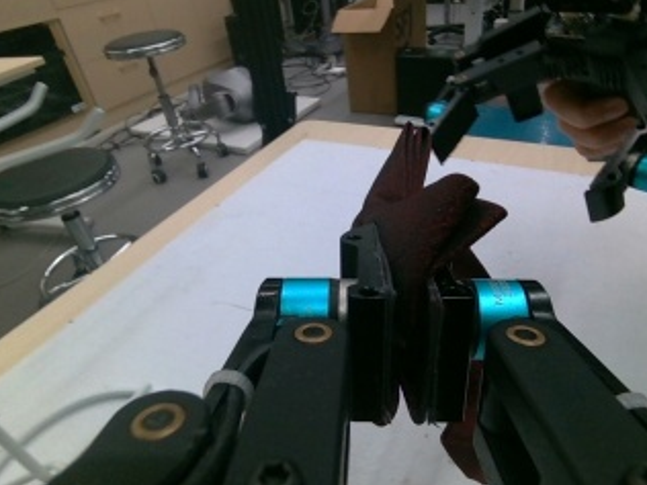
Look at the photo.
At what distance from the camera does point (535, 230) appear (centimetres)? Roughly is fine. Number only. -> 43
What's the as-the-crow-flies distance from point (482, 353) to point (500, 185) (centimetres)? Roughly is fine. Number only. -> 47
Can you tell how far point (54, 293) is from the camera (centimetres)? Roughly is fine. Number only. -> 142
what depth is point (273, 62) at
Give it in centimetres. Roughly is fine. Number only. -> 151
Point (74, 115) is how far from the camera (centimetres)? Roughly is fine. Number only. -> 257
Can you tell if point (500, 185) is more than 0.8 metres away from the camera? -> no
